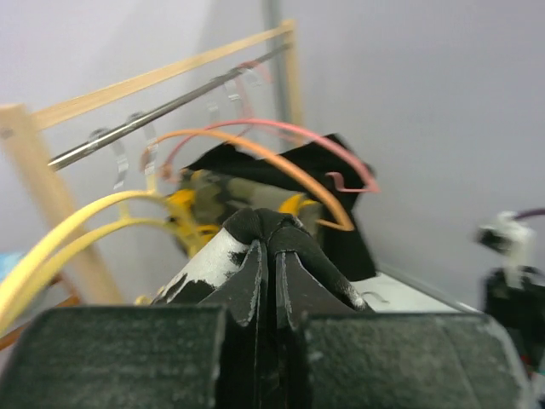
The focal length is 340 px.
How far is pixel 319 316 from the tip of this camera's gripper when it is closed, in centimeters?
11.6

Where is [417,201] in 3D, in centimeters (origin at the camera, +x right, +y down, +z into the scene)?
(32.3, -1.0, 76.4)

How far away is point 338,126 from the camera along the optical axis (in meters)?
0.829

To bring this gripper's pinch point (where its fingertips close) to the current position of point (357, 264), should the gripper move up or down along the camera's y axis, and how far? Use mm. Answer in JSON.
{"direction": "down", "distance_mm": 84}

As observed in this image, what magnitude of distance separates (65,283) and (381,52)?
0.714m

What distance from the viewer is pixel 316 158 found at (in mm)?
546

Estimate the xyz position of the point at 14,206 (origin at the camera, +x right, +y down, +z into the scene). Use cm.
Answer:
(-49.0, 0.1, 61.4)

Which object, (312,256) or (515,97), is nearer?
(312,256)

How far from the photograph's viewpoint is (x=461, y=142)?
0.636 meters

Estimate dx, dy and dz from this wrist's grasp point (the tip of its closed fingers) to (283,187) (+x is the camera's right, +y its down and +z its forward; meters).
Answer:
(0.013, -0.049, 0.382)

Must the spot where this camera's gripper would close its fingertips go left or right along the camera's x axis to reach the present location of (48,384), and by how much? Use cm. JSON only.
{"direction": "left", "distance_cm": 1.9}

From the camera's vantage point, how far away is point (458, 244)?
0.737 m

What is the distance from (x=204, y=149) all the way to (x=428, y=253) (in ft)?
1.999

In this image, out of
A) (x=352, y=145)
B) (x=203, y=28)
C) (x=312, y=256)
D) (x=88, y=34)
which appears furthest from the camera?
(x=352, y=145)

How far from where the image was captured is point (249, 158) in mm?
644

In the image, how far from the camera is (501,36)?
20.56 inches

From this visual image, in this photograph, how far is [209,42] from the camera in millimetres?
760

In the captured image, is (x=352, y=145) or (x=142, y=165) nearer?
(x=142, y=165)

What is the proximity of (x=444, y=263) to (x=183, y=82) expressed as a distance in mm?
742

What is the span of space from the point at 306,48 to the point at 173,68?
1.733 feet

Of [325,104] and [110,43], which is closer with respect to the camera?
[110,43]

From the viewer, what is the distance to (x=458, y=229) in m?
0.721

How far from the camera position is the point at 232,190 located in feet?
1.729

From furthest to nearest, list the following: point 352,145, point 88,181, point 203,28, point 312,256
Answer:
point 352,145, point 203,28, point 88,181, point 312,256

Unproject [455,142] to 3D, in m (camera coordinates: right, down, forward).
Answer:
(0.347, -0.123, 0.646)

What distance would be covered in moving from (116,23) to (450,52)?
2.017ft

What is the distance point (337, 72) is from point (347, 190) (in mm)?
380
